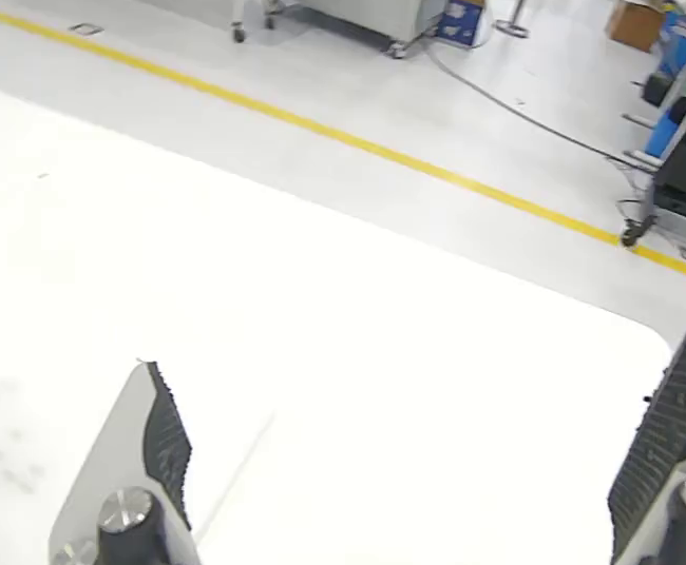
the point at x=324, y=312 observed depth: 0.4 meters
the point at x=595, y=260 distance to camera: 1.9 meters
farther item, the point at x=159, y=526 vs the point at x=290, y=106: The point at x=290, y=106
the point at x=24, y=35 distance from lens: 2.3 meters
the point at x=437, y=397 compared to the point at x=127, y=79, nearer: The point at x=437, y=397
